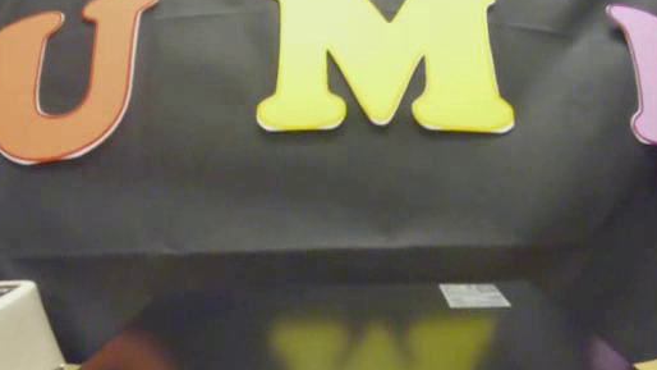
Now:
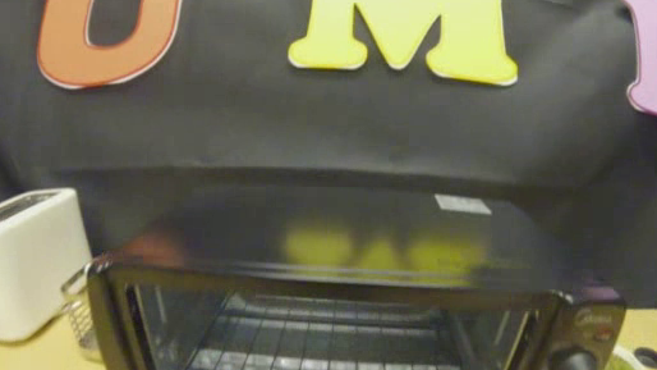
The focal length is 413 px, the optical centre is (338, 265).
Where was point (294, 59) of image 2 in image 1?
[264, 121]
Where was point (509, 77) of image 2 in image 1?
[505, 123]
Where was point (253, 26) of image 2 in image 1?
[216, 83]
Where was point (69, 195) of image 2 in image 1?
[30, 289]
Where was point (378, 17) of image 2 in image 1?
[355, 64]
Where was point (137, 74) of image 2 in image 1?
[93, 147]
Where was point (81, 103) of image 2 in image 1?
[37, 180]
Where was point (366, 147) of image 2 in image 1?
[353, 219]
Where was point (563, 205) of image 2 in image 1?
[574, 260]
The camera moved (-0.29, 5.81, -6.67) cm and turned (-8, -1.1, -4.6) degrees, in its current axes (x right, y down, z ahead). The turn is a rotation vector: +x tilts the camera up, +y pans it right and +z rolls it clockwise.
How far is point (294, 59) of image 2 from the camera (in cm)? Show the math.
In image 1: (264, 121)
Lens distortion: too large to triangulate
Depth ~ 53.2 cm
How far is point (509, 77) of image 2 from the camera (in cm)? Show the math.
In image 1: (505, 123)
Lens distortion: too large to triangulate
Depth ~ 53.8 cm
